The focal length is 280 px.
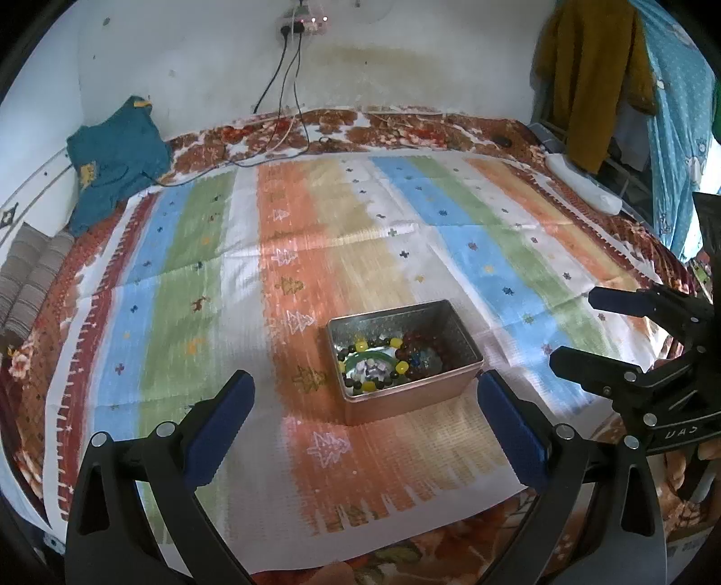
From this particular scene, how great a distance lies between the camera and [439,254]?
1.504 ft

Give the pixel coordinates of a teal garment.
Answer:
(112,162)

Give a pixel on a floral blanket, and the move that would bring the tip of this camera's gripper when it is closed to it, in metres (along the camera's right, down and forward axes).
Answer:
(405, 124), offset (0.153, -0.695, 0.775)

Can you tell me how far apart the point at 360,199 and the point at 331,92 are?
675 mm

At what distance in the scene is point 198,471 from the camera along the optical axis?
60 millimetres

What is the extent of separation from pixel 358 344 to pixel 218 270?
0.253 m

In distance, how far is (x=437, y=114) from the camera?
0.988 metres

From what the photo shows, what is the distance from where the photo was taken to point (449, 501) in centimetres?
18.6

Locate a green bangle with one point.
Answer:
[369,354]

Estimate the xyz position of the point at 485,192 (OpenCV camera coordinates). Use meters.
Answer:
(0.326, -0.284, 0.664)

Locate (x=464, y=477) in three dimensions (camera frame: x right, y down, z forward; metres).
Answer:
(0.094, 0.170, 0.208)

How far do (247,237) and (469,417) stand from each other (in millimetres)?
448

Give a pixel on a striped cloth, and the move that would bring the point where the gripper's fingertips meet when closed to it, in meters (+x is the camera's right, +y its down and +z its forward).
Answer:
[315,225], offset (-0.091, -0.166, 0.362)

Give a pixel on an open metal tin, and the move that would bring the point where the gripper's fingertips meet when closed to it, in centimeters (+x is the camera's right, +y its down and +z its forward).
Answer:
(454,333), offset (9.9, 0.6, 16.3)

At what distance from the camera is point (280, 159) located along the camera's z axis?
0.696m

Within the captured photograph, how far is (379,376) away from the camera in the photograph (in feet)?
0.984

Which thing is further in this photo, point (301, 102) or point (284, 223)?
point (301, 102)

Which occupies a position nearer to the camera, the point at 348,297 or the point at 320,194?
the point at 348,297

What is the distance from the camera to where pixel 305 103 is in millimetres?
873

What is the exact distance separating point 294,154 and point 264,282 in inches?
21.04

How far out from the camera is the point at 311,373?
11.75 inches
